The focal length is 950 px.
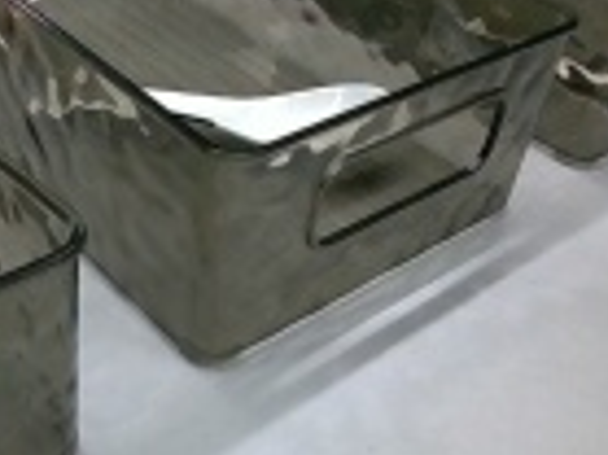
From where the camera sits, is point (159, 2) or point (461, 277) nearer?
point (461, 277)

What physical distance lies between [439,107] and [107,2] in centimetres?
22.7

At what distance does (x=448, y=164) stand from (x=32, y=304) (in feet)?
0.715

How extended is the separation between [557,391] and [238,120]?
0.151m

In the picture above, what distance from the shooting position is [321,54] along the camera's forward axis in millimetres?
415

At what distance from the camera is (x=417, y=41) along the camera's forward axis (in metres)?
0.373

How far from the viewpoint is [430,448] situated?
0.267 meters

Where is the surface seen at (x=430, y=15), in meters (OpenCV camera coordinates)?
(0.046, -0.079, 0.363)

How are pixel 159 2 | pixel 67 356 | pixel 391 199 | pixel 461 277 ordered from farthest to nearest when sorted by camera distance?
pixel 159 2 → pixel 391 199 → pixel 461 277 → pixel 67 356

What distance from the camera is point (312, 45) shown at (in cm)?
41.6

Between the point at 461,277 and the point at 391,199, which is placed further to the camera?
the point at 391,199

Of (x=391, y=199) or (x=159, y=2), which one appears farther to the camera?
(x=159, y=2)

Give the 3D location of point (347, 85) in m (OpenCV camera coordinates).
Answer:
(0.018, -0.059, 0.407)

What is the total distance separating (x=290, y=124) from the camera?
360 millimetres

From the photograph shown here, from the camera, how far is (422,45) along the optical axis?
1.215 feet

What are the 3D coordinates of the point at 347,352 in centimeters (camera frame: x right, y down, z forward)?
(1.3, 3.9, 29.3)

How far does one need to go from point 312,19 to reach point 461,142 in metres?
0.090

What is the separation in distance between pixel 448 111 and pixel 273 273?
7.2 cm

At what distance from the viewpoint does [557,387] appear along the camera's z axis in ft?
0.963

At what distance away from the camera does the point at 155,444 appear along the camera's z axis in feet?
0.834

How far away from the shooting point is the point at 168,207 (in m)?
0.256

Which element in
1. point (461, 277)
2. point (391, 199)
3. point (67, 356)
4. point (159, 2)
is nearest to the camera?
point (67, 356)

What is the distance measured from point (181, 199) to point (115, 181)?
32 mm
